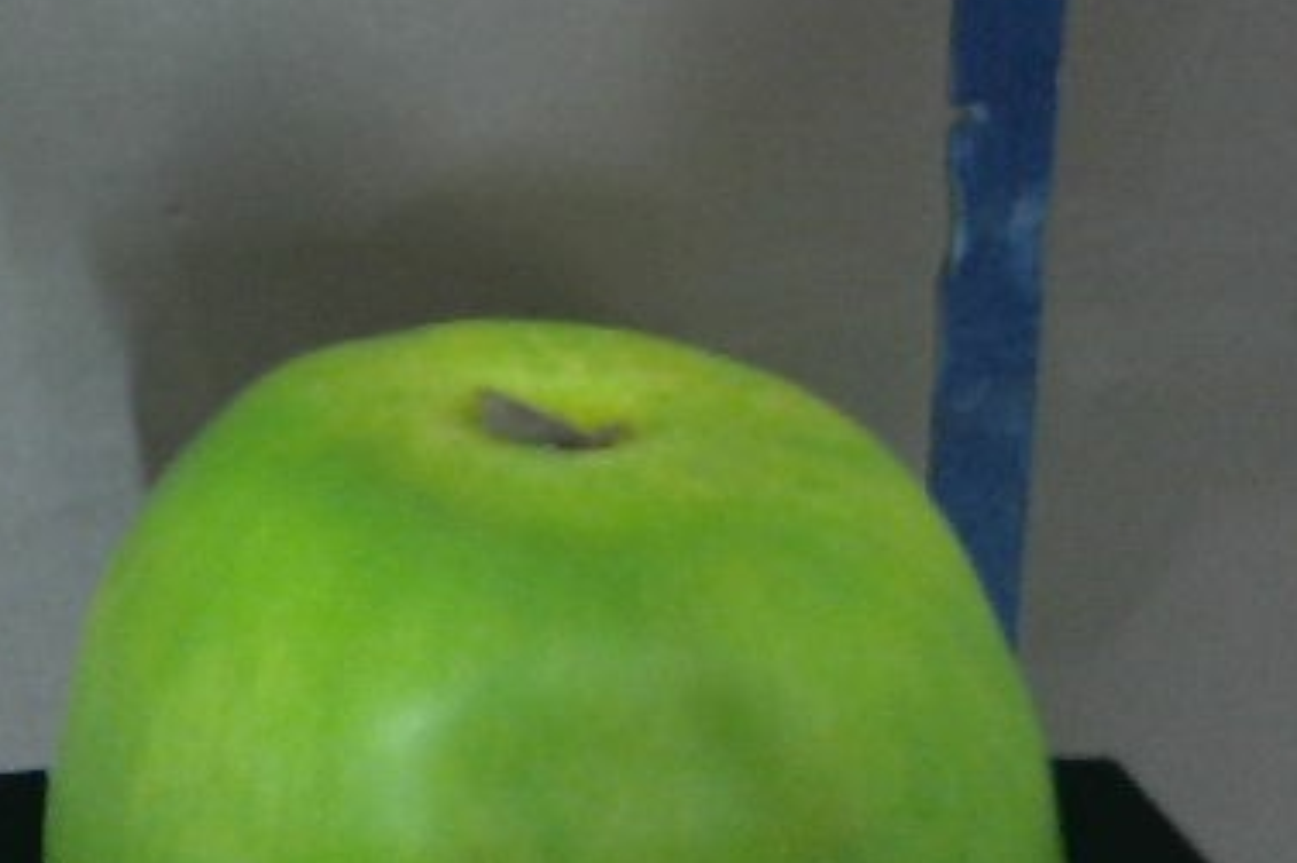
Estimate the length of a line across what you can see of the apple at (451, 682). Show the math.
Physical size ≈ 7.8 cm
Endpoints: (73, 682), (1020, 682)
Apparent size = 1020 − 73 = 947 px
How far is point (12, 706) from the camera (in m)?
0.184
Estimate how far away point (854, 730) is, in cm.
11.6
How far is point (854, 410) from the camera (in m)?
0.164
